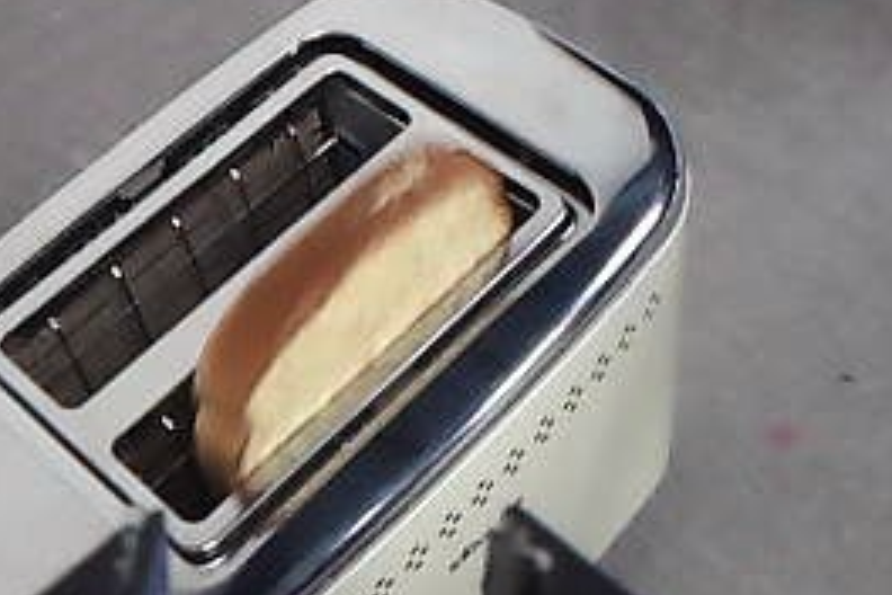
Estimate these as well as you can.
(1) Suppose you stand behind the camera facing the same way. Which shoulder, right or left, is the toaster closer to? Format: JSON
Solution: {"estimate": "left"}
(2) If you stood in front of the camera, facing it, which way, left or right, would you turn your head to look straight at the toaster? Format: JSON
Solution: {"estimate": "right"}
